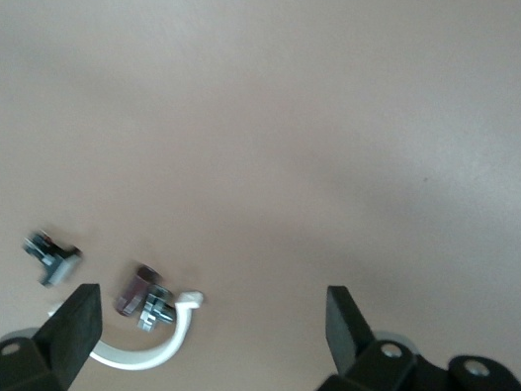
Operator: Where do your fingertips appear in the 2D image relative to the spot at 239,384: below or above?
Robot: above
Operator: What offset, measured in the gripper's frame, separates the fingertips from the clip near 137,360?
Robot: left 12.2 cm, down 23.1 cm and forward 32.1 cm
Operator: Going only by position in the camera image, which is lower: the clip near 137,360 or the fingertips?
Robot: the clip near 137,360
